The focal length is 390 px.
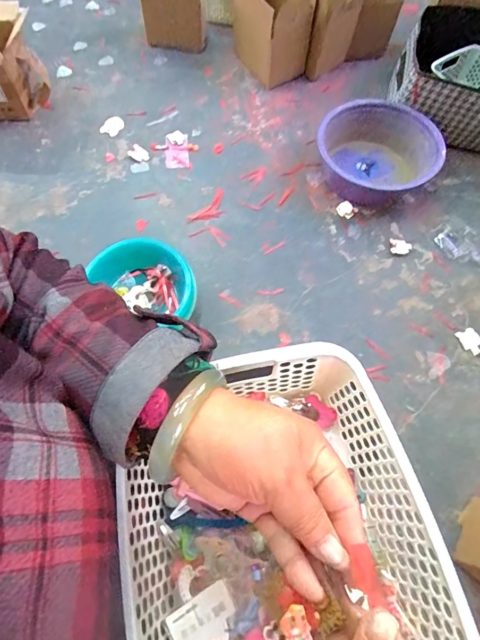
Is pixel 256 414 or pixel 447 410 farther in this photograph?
pixel 447 410

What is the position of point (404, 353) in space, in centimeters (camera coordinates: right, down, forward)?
(33.7, 6.6, 86.6)

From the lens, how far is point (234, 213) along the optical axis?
0.98m

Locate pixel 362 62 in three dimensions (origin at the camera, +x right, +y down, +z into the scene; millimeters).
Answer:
(365, -779, 1168)

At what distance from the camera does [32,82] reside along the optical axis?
3.359ft

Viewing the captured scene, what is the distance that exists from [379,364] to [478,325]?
0.790ft

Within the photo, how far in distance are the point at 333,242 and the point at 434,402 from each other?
404mm

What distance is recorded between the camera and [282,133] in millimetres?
1093

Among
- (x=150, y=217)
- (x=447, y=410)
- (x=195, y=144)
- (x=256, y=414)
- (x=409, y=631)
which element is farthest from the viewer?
(x=195, y=144)

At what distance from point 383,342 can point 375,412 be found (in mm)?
610

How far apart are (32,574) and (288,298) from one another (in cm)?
76.1

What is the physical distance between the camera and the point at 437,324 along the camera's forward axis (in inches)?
35.16

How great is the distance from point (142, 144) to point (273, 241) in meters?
0.47

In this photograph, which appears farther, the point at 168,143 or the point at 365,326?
the point at 168,143

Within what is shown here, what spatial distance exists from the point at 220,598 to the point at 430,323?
754 mm

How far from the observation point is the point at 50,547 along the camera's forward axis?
0.19 m

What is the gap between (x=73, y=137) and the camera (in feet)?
3.45

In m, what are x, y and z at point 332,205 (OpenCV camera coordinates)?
(0.227, -0.291, 0.988)

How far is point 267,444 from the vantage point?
21.6 cm

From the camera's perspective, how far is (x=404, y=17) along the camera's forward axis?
1.44m

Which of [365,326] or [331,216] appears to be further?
[331,216]

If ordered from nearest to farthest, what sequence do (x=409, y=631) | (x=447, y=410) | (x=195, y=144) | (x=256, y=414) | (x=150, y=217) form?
(x=256, y=414) < (x=409, y=631) < (x=447, y=410) < (x=150, y=217) < (x=195, y=144)

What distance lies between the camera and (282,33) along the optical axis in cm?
102.2
